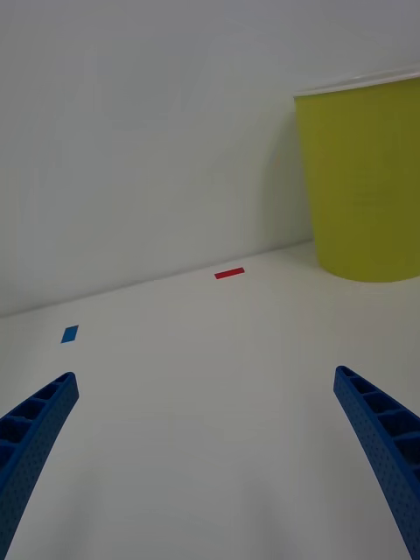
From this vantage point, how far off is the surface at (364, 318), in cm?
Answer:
About 38.0 cm from the camera.
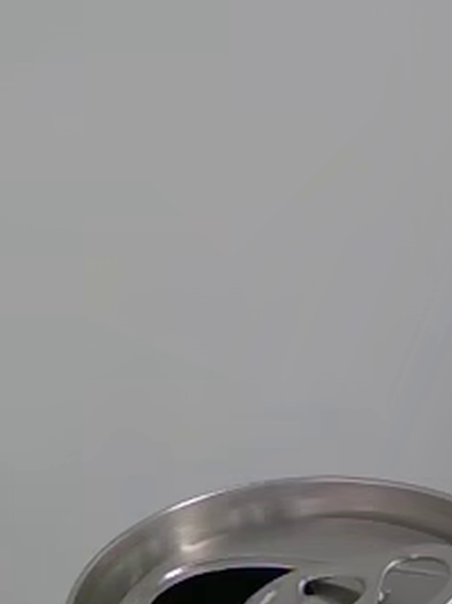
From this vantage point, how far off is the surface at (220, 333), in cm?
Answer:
About 54.7 cm from the camera.
